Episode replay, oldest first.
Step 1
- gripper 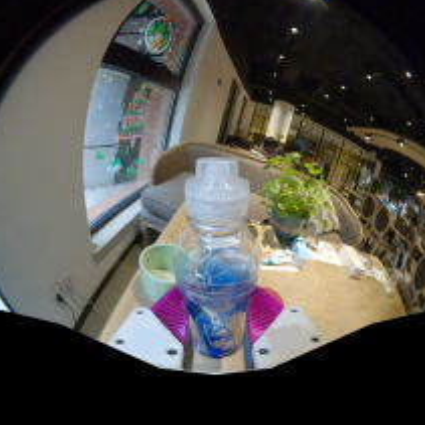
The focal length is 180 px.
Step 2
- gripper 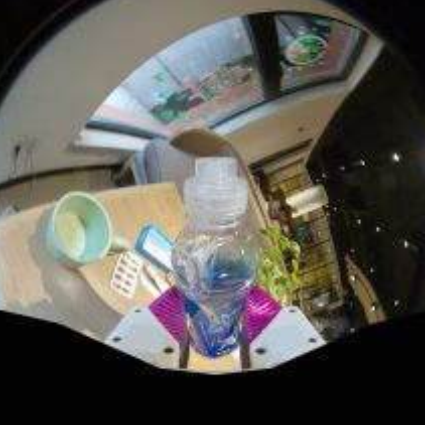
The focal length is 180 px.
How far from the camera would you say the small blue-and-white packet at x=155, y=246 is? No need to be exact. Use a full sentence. Measured from the camera, the small blue-and-white packet at x=155, y=246 is 38 cm away.
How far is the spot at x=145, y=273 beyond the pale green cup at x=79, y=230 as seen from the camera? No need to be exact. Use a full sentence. With the pale green cup at x=79, y=230 set to zero depth, the spot at x=145, y=273 sits at 12 cm.
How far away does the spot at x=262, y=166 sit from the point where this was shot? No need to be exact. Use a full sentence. The camera's distance to the spot at x=262, y=166 comes out to 432 cm.
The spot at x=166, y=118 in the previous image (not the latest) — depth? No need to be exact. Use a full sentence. The camera is separated from the spot at x=166, y=118 in the previous image (not the latest) by 151 cm.
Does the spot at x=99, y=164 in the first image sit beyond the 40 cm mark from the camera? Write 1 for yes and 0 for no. 1
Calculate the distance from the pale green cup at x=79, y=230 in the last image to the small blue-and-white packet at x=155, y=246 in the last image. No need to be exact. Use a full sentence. Measured point to point, the pale green cup at x=79, y=230 in the last image and the small blue-and-white packet at x=155, y=246 in the last image are 18 cm apart.
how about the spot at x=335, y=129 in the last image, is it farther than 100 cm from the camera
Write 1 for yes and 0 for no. 1
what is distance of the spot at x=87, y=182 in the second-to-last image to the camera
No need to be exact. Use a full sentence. The spot at x=87, y=182 in the second-to-last image lies at roughly 82 cm from the camera.
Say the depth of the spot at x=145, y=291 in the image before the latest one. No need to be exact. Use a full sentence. The z-distance from the camera to the spot at x=145, y=291 in the image before the latest one is 30 cm.
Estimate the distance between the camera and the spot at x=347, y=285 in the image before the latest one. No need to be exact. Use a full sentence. The spot at x=347, y=285 in the image before the latest one appears at a camera distance of 44 cm.
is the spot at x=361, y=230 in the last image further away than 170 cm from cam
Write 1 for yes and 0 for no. 1
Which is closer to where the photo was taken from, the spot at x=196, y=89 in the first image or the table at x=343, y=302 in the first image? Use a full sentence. Between the spot at x=196, y=89 in the first image and the table at x=343, y=302 in the first image, the one closer to the camera is the table at x=343, y=302 in the first image.
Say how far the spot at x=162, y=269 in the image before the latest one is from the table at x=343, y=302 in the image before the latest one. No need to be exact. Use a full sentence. The real-world distance between the spot at x=162, y=269 in the image before the latest one and the table at x=343, y=302 in the image before the latest one is approximately 54 cm.
